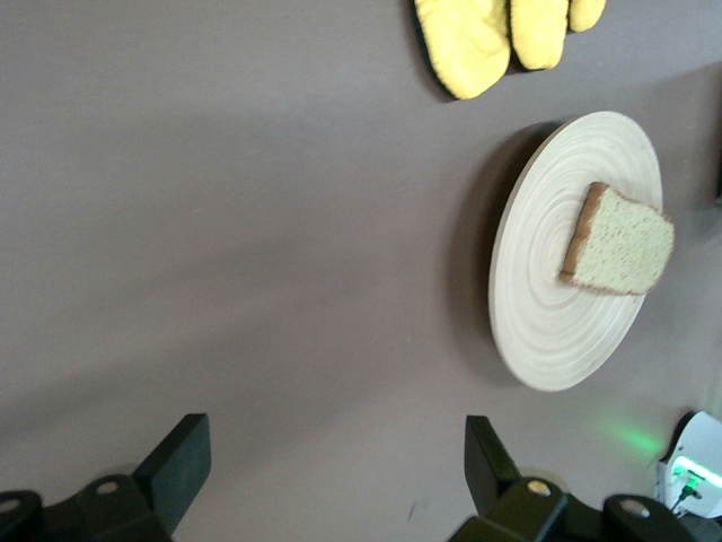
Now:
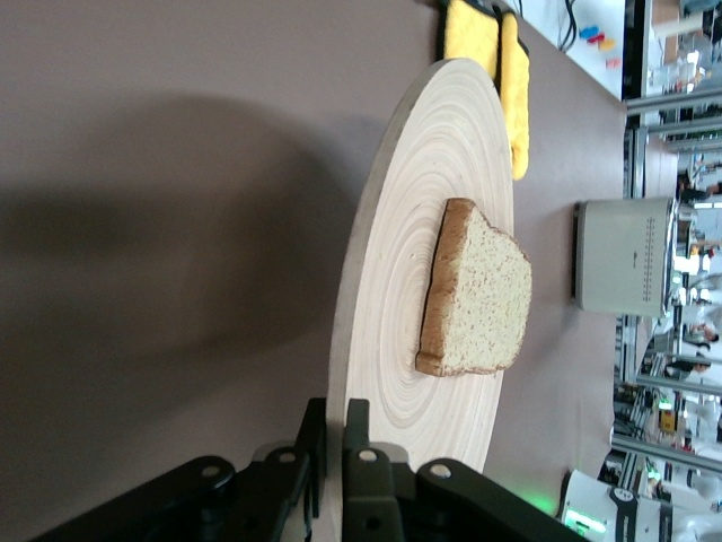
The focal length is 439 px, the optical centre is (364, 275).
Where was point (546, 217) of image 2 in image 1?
[663, 83]
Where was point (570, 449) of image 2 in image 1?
[698, 388]
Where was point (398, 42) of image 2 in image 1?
out of view
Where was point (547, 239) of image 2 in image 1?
[664, 117]
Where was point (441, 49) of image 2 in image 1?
out of view
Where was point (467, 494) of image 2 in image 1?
on the gripper
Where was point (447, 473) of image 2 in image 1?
on the gripper
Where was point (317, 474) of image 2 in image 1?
on the gripper
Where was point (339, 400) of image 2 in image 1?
moved
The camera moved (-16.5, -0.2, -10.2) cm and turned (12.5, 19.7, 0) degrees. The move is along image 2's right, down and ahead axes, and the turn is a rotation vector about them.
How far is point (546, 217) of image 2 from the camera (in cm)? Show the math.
Same point in image 1: (663, 83)
Lens distortion: small
Corrected for the turn = (663, 83) rotated by (-12.5, -19.7, 0) degrees = (467, 208)
Disparity in x = 467 - 546 = -79 px
Pixels from centre = 467 - 364 = 103 px
Depth = (focal length * move right - pixels from centre * move ahead) / disparity = (439 * (-16.5) - 103 * (-10.2)) / (-79) = (-7243.5 - (-1050.6)) / (-79) = -6192.9 / (-79) = 78.4 cm
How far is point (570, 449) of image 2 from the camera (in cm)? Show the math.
Same point in image 1: (698, 388)
Lens distortion: small
Corrected for the turn = (698, 388) rotated by (-12.5, -19.7, 0) degrees = (518, 468)
Disparity in x = 518 - 570 = -52 px
Pixels from centre = 518 - 364 = 154 px
Depth = (focal length * move right - pixels from centre * move ahead) / disparity = (439 * (-16.5) - 154 * (-10.2)) / (-52) = (-7243.5 - (-1570.8)) / (-52) = -5672.7 / (-52) = 109.1 cm
